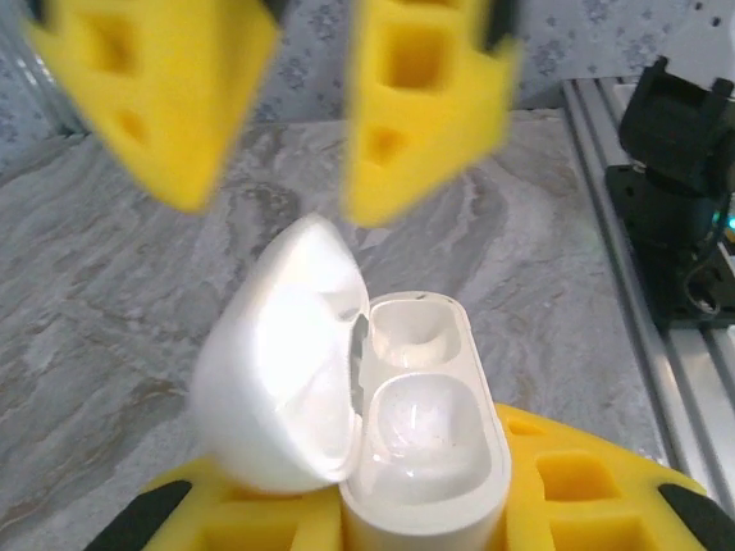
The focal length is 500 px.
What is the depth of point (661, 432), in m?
0.319
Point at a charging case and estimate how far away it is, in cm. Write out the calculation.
Pixel: (323, 387)
Edges: (223, 314), (506, 490)
Apparent span = sqrt((506 - 223)^2 + (490 - 314)^2) = 333 px
True span: about 4.0 cm
Distance = focal length * true span / apparent span = 500 * 4.0 / 333 = 6.0 cm
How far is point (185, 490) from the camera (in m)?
0.062
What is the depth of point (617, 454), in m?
0.068
